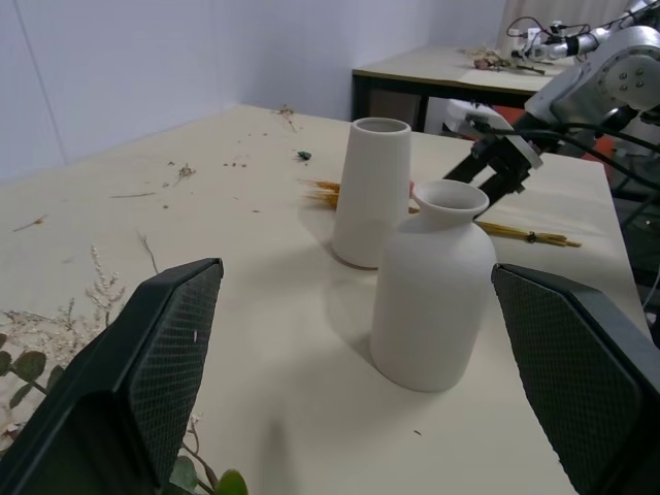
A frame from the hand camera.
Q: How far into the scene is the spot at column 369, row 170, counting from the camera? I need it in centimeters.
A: approximately 36.3 centimeters
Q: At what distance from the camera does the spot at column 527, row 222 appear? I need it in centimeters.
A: approximately 51.3 centimeters
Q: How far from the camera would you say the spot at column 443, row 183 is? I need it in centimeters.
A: approximately 26.1 centimeters
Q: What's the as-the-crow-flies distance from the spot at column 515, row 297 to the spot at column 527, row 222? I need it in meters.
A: approximately 0.472 meters
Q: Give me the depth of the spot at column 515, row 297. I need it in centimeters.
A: approximately 9.3 centimeters
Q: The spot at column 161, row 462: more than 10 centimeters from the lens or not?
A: no
